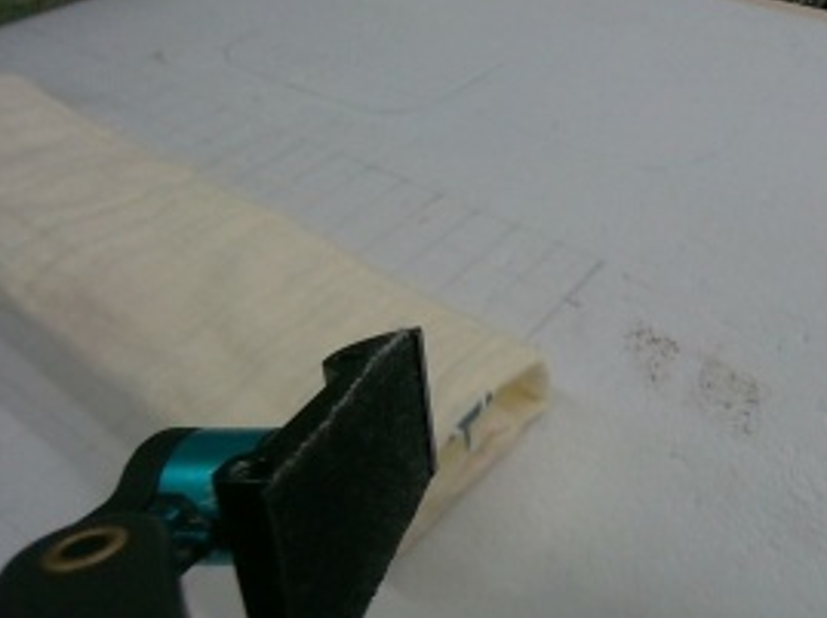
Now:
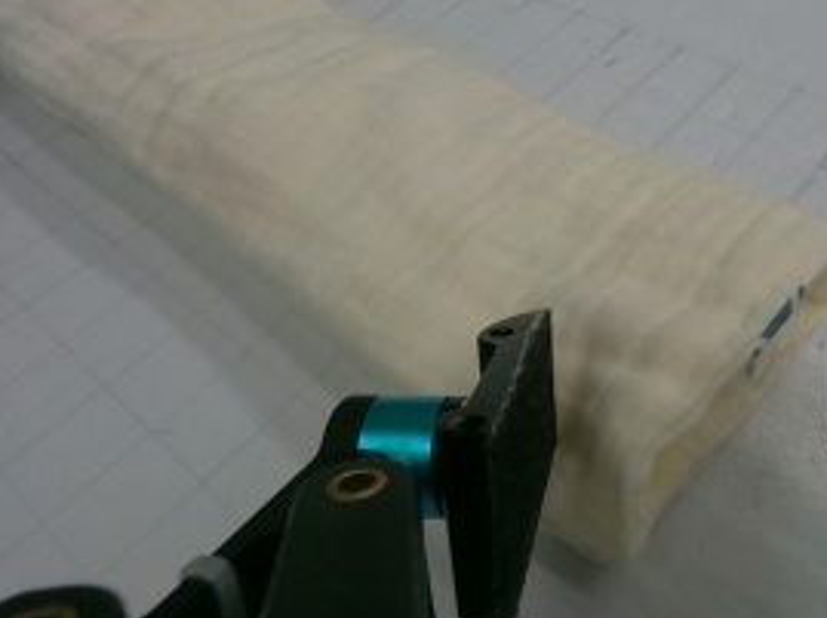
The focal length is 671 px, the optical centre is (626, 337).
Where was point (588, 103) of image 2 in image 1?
[400, 251]
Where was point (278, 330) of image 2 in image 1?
[122, 428]
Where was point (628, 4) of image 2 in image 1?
[444, 175]
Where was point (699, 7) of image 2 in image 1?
[497, 179]
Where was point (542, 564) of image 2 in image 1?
hidden
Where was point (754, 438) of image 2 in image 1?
[482, 495]
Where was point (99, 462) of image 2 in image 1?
out of view
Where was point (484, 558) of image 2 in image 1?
on the gripper
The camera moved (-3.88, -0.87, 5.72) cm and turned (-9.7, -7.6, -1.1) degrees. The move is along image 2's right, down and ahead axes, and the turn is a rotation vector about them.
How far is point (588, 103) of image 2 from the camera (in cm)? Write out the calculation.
Same point in image 1: (400, 251)
Lens distortion: small
Corrected for the turn = (400, 251) rotated by (9.7, 7.6, 1.1) degrees = (492, 133)
Parallax in x = 492 - 588 = -96 px
Pixels from centre = 492 - 626 = -134 px
Depth = (focal length * move right - pixels from centre * move ahead) / parallax = (671 * (-3.88) - (-134) * 5.72) / (-96) = (-2603.48 - (-766.48)) / (-96) = -1837 / (-96) = 19.1 cm
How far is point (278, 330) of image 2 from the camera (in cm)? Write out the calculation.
Same point in image 1: (122, 428)
Lens distortion: small
Corrected for the turn = (122, 428) rotated by (9.7, 7.6, 1.1) degrees = (252, 303)
Parallax in y = 303 - 330 = -27 px
Pixels from centre = 303 - 337 = -34 px
Depth = (focal length * move down - pixels from centre * move ahead) / parallax = (671 * (-0.87) - (-34) * 5.72) / (-27) = (-583.77 - (-194.48)) / (-27) = -389.29 / (-27) = 14.4 cm
